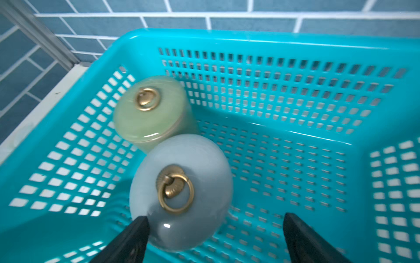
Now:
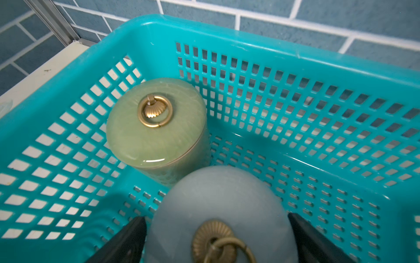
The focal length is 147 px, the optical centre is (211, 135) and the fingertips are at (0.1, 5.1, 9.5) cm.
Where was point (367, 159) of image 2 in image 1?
[325, 114]
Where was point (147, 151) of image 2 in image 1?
[144, 129]
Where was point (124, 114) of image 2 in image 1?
[125, 106]
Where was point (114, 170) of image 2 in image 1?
[123, 159]
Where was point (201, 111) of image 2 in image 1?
[181, 94]
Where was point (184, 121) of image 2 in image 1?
[169, 103]
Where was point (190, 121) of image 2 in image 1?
[173, 102]
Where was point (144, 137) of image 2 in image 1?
[140, 119]
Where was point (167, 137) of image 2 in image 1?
[157, 116]
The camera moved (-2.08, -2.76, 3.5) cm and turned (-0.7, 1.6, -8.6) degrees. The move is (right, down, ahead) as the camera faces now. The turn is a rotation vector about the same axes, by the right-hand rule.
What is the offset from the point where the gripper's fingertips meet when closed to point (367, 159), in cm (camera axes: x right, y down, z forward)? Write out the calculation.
Match in image 1: (325, 114)
Lens distortion: small
Corrected for the turn = (325, 114) rotated by (0.7, -1.6, 8.6) degrees = (321, 129)
Shift in x = 321 - 367 = -46 px
Pixels from centre = 321 - 211 = 110 px
Depth = (focal length * move right - pixels from centre * move ahead) / shift = (147 * (-2.08) - 110 * 3.5) / (-46) = (-305.76 - 385) / (-46) = -690.76 / (-46) = 15.0 cm
Right of the camera ≈ 16.0 cm
Down from the camera ≈ 2.3 cm
From the fingertips = (right, down, depth) - fingertips = (16.0, 2.3, 15.0) - (0.1, 5.1, 9.5) = (15.9, -2.8, 5.5) cm
Between the fingers? no
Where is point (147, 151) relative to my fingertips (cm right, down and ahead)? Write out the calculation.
Match in image 1: (144, 129)
Lens distortion: small
Corrected for the turn = (144, 129) rotated by (0.7, -1.6, 8.6) degrees = (141, 117)
Shift in y = 117 - 151 = -34 px
Pixels from centre = 117 - 135 = -18 px
Depth = (focal length * move down - pixels from centre * move ahead) / shift = (147 * (-2.76) - (-18) * 3.5) / (-34) = (-405.72 - (-63)) / (-34) = -342.72 / (-34) = 10.1 cm
Right of the camera = (x - centre x) * depth / focal length = (147 - 211) * 10.1 / 147 = -4.4 cm
Down from the camera = (y - centre y) * depth / focal length = (151 - 135) * 10.1 / 147 = 1.1 cm
From the fingertips = (right, down, depth) - fingertips = (-4.4, 1.1, 10.1) - (0.1, 5.1, 9.5) = (-4.5, -4.0, 0.6) cm
Between the fingers? no
